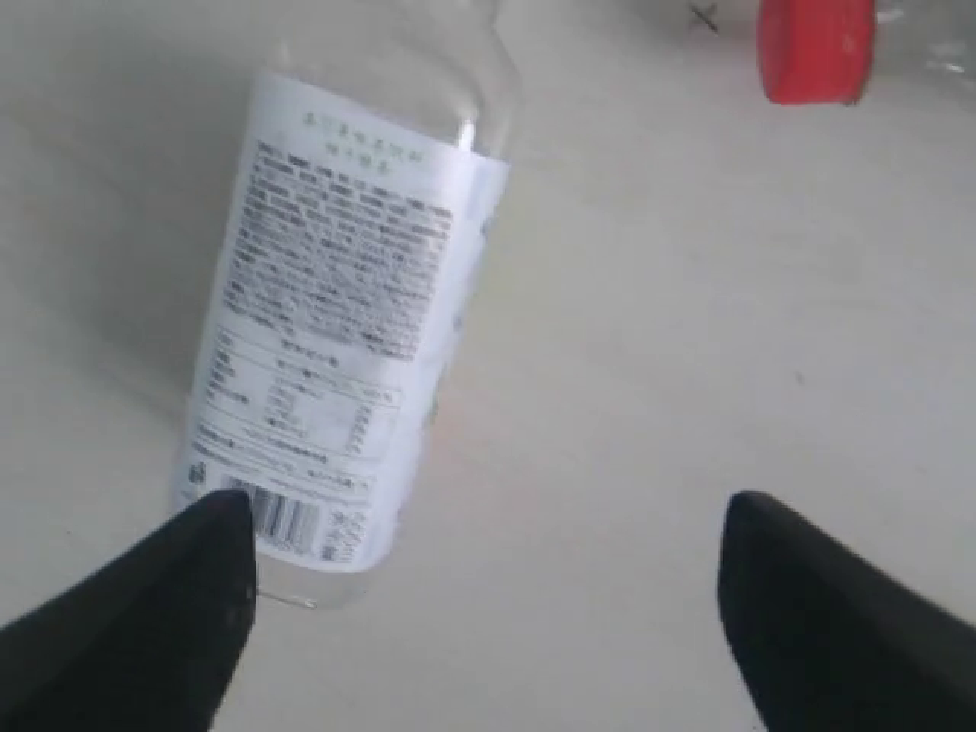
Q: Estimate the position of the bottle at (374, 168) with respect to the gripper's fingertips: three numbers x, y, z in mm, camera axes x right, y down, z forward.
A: [-26, -71, 45]
